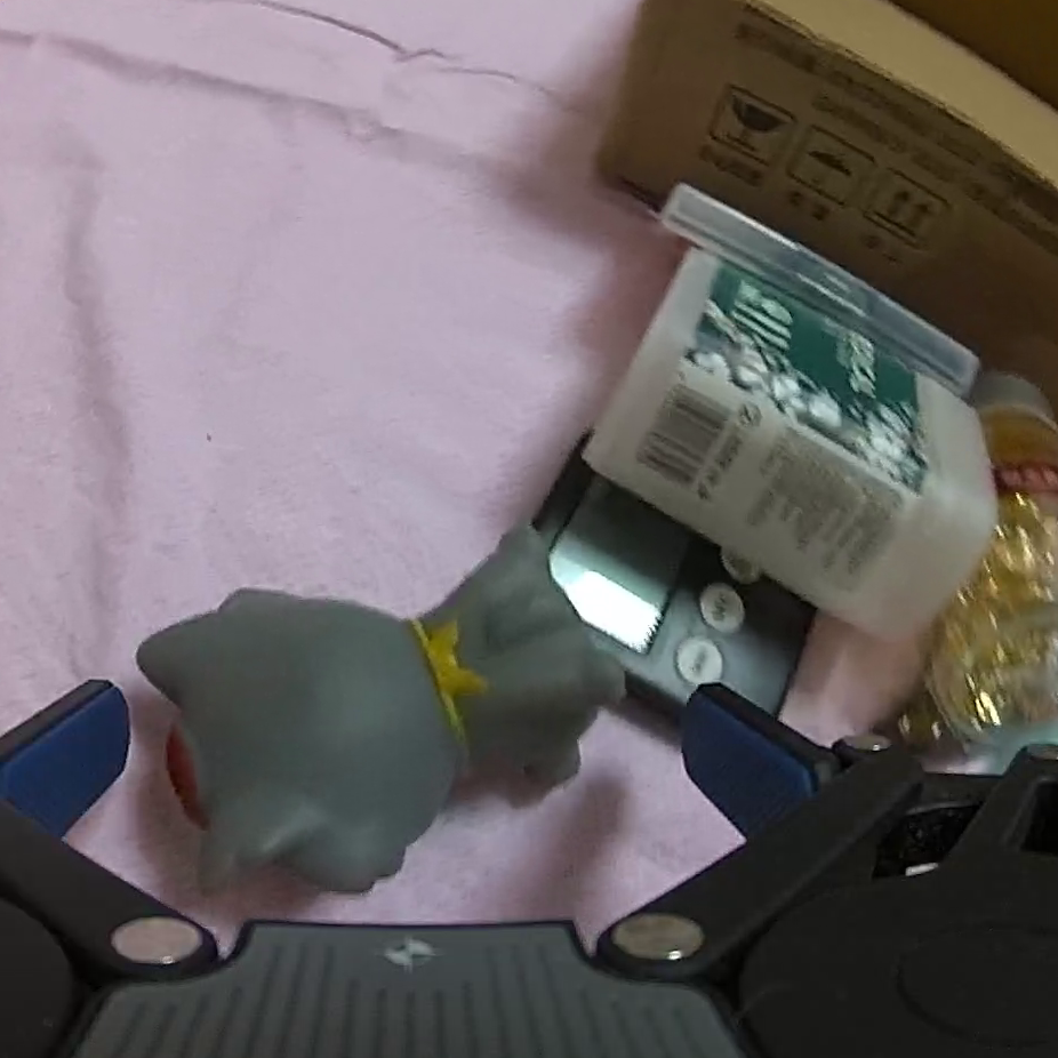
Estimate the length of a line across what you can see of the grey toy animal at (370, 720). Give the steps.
True size ≈ 7.3 cm
Opposite edges: (171, 779), (602, 652)
Size in pixels = √((602 - 171)² + (779 - 652)²) = 449 px
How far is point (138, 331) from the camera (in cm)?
20.0
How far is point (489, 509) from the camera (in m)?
0.190
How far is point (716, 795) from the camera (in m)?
0.123
